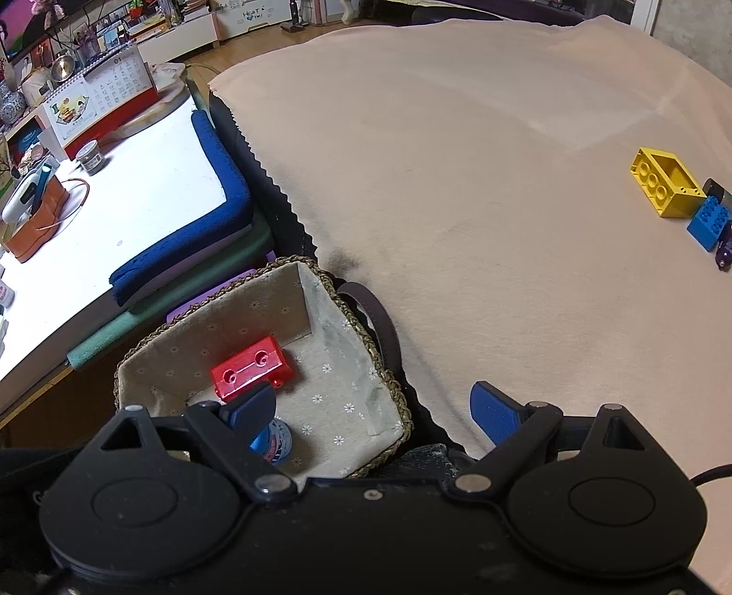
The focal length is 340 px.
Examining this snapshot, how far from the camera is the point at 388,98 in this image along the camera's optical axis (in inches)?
13.35

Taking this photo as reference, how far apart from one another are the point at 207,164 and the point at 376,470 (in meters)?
0.467

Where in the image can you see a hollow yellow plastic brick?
(666, 189)

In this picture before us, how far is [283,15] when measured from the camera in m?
1.816

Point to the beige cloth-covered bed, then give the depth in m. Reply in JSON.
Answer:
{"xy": [458, 206], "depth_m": 0.244}

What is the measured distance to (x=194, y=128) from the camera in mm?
505

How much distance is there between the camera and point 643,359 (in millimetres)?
171

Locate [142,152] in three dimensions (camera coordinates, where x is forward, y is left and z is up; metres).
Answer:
(0.491, 0.440, 0.284)

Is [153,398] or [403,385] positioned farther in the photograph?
[153,398]

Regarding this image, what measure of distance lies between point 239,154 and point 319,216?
23.2 centimetres

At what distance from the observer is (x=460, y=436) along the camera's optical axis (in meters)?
0.212

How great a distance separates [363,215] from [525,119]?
0.214 metres

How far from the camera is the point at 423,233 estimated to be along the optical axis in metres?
0.239

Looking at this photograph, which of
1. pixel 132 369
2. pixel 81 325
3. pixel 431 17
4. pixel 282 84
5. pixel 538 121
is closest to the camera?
pixel 132 369

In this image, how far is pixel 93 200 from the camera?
17.09 inches

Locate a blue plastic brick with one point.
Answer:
[708,224]

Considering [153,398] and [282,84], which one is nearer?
[153,398]

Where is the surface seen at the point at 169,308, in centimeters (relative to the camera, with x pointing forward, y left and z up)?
(38.7, 26.7, -0.8)

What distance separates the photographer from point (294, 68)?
0.427m

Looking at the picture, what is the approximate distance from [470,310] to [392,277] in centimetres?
5.9
